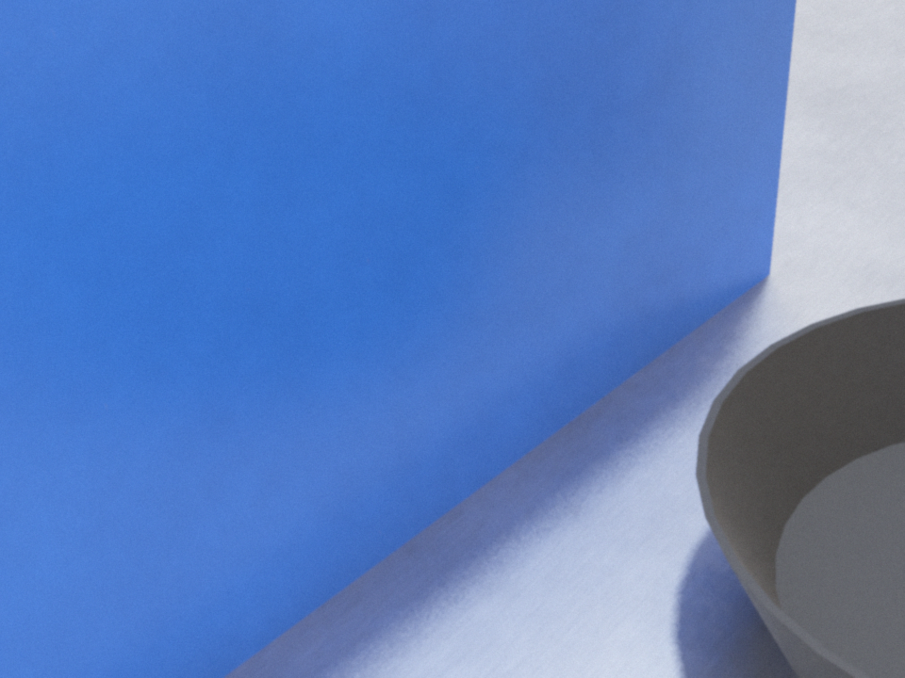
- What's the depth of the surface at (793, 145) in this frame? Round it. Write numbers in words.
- thirty-two inches
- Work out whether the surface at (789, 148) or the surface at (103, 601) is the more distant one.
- the surface at (789, 148)
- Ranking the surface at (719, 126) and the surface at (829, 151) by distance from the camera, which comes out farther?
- the surface at (829, 151)
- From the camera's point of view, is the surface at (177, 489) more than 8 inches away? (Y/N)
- Y
